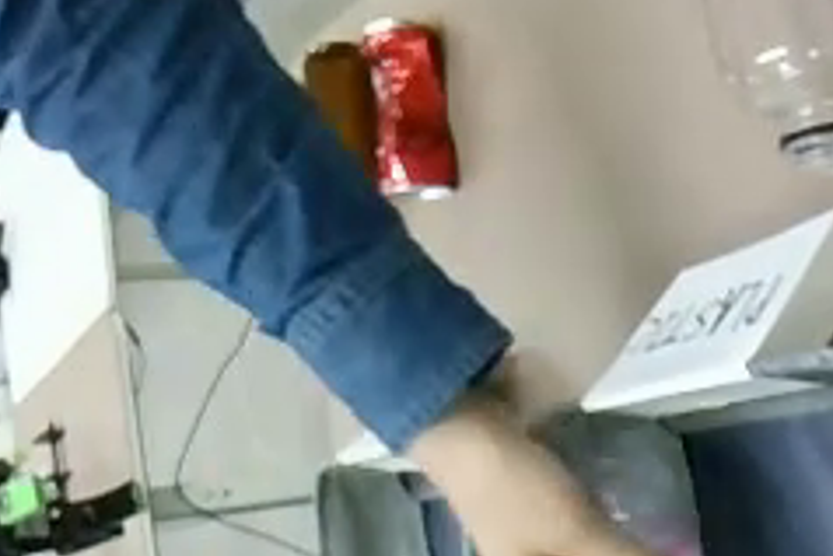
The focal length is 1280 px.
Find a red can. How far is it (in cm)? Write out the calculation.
Pixel: (404, 50)
Edge pixels: (400, 23), (420, 197)
Apparent span = sqrt((420 - 400)^2 + (197 - 23)^2) = 175 px
Actual span: about 12.9 cm
Depth = focal length * actual span / apparent span = 1280 * 12.9 / 175 = 94.4 cm
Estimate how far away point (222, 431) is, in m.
2.381
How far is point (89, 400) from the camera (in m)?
2.085
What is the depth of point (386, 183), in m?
0.978
